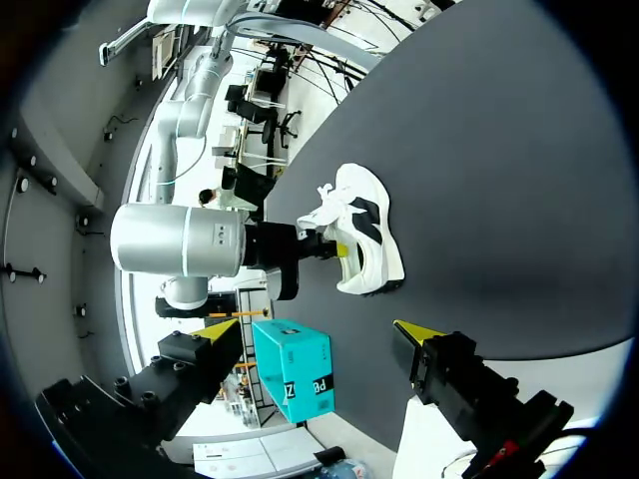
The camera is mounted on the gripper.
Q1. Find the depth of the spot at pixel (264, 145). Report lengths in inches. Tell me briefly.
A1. I'd say 151.1 inches.

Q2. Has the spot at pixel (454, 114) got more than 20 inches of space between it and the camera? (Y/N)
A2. N

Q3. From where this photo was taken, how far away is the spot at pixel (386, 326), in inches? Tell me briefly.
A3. Close to 15.6 inches.

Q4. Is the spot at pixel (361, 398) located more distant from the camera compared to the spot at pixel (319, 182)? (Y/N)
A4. N

